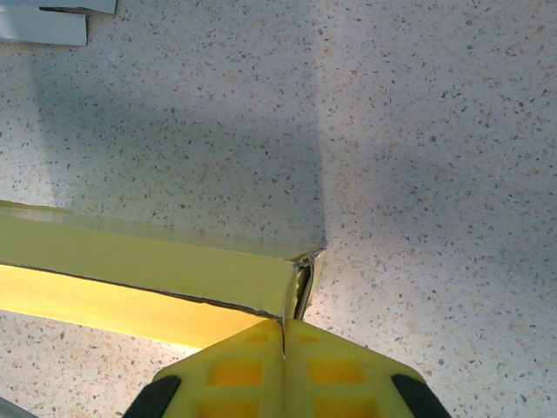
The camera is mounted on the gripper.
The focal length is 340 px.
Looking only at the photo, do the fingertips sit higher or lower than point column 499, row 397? higher
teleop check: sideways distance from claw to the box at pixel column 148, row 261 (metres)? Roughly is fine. 0.04 metres left
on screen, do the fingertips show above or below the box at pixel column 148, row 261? below
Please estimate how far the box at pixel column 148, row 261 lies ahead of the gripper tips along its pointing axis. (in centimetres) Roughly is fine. 2 centimetres
